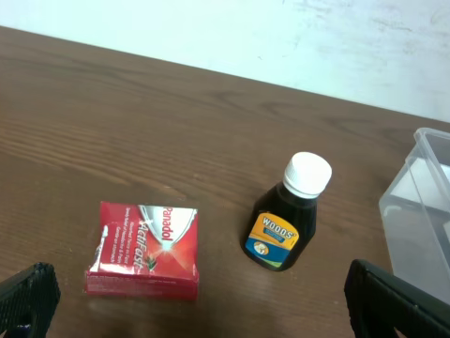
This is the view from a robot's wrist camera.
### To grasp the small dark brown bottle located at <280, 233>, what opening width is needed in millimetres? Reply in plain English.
48 millimetres wide.

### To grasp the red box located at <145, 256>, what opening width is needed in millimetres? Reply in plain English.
76 millimetres wide.

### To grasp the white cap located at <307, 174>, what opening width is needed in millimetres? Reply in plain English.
30 millimetres wide.

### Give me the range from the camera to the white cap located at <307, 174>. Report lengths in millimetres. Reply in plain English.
That's 214 millimetres.

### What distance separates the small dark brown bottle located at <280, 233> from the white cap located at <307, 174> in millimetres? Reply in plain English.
It comes to 59 millimetres.

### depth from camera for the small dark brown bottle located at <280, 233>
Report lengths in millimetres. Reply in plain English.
Its depth is about 246 millimetres.

